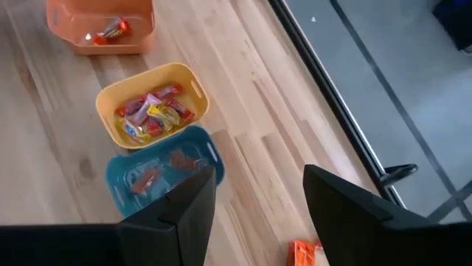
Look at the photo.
the yellow tray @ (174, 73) offset above or below gripper aim (wrist camera): up: 0.008 m
measured fingertip distance to the red wrapper @ (186, 114): 0.330 m
sideways alignment to the yellow tray: left: 0.125 m
